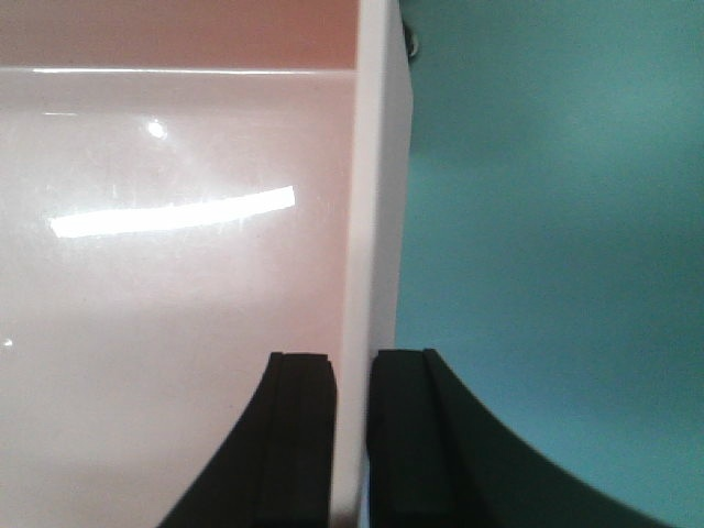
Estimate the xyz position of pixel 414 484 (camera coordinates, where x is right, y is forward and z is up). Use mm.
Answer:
(8, 77, -33)

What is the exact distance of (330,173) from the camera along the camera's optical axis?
0.194m

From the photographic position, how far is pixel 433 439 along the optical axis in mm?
86

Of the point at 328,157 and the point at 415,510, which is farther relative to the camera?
the point at 328,157

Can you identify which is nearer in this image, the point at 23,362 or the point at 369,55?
the point at 369,55

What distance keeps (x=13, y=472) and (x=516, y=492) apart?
0.216 m

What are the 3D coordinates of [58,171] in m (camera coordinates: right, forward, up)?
(-0.114, 0.212, 0.029)

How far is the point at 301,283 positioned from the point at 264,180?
38 mm

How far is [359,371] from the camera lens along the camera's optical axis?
0.330 ft

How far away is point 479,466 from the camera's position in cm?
7.3

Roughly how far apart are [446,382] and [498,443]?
0.79 inches

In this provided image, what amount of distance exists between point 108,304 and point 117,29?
0.318ft

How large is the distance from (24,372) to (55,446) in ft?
0.099

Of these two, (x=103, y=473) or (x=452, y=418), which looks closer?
(x=452, y=418)

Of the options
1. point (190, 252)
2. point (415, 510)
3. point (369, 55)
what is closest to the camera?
point (415, 510)

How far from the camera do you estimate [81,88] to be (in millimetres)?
211

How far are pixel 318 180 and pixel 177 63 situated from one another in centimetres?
6.8

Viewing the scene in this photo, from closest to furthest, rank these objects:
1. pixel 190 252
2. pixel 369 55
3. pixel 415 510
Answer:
1. pixel 415 510
2. pixel 369 55
3. pixel 190 252

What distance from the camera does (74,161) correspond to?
212 millimetres

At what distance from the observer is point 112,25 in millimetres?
188

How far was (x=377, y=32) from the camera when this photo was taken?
0.109 m

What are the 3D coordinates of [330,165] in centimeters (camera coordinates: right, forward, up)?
(-0.9, 19.4, 2.9)

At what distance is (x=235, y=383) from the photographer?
196 millimetres
